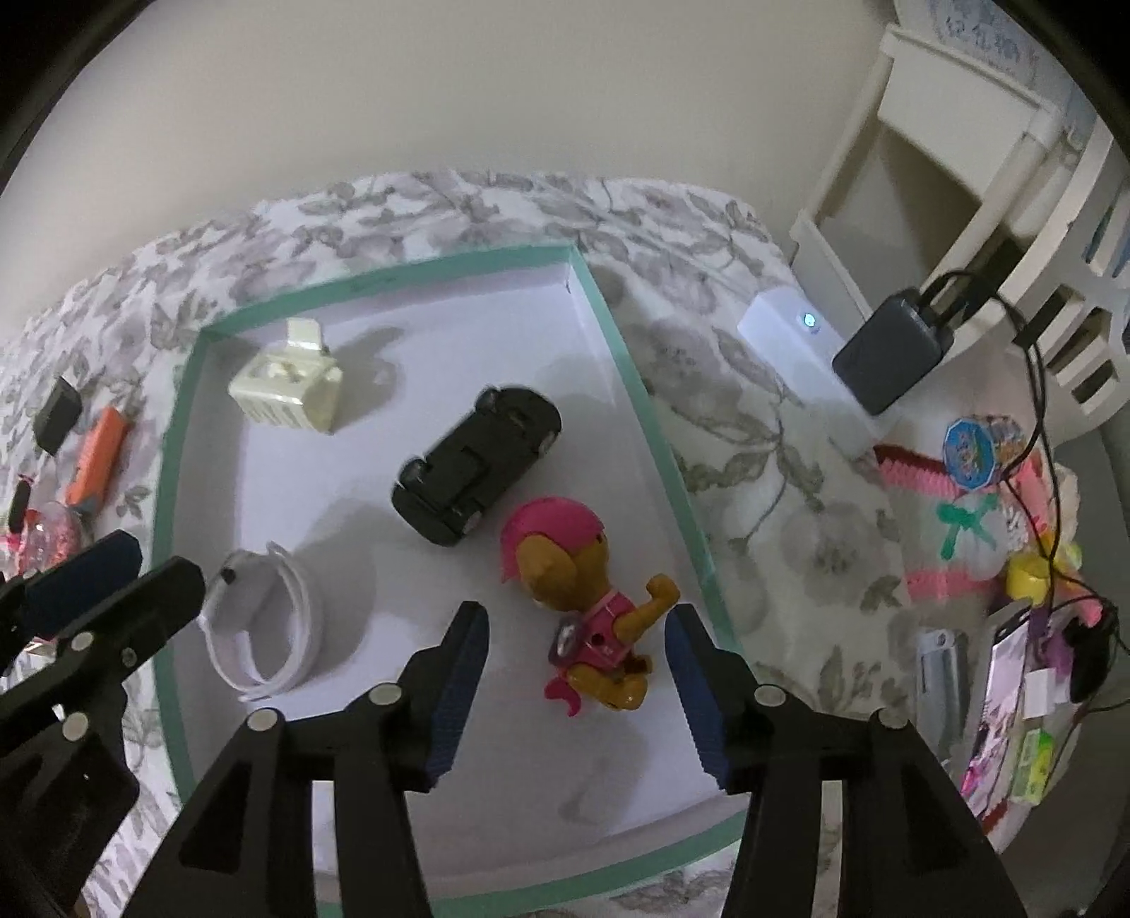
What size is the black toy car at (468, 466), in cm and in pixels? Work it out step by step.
Physical span ~ 7.5 cm
Edge pixels: (410, 525), (540, 395)
Apparent span = sqrt((540 - 410)**2 + (525 - 395)**2) = 184 px
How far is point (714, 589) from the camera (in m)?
0.157
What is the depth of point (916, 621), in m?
0.192
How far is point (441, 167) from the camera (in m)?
0.310
